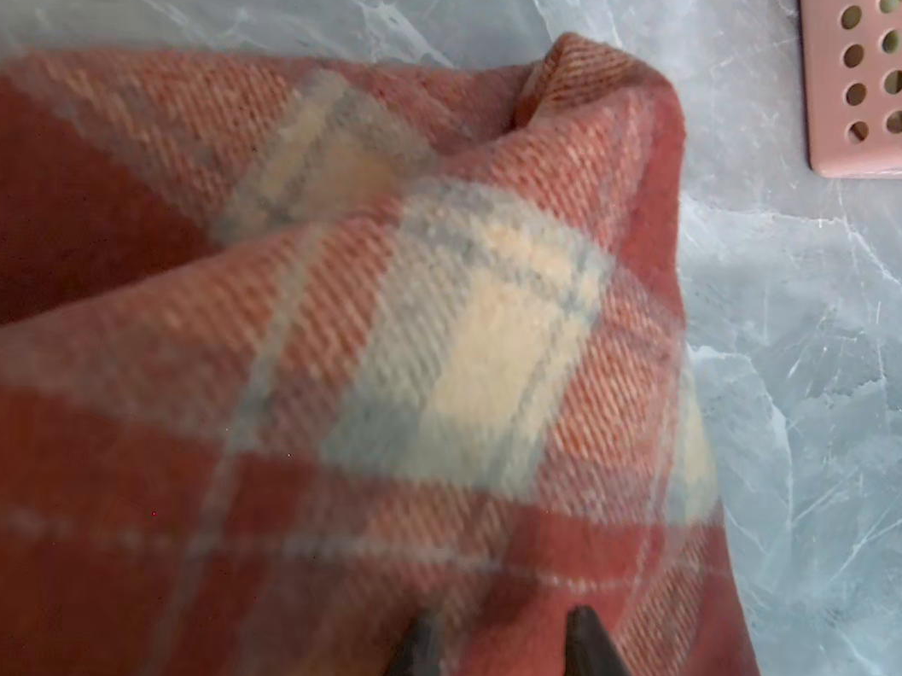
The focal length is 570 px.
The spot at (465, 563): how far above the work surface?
Its height is 59 mm.
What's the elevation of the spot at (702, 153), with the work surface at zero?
Its height is 0 mm.
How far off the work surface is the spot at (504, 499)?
It's 61 mm up.
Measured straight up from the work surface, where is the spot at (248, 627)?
Its height is 57 mm.
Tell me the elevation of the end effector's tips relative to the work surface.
I'd estimate 63 mm.
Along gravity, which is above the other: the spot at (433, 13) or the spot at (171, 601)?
It's the spot at (171, 601).
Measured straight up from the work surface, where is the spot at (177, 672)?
Its height is 56 mm.
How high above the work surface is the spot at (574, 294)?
Its height is 67 mm.
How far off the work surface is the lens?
The camera is at 141 mm.
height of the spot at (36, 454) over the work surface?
Its height is 63 mm.
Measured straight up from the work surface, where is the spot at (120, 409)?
Its height is 63 mm.
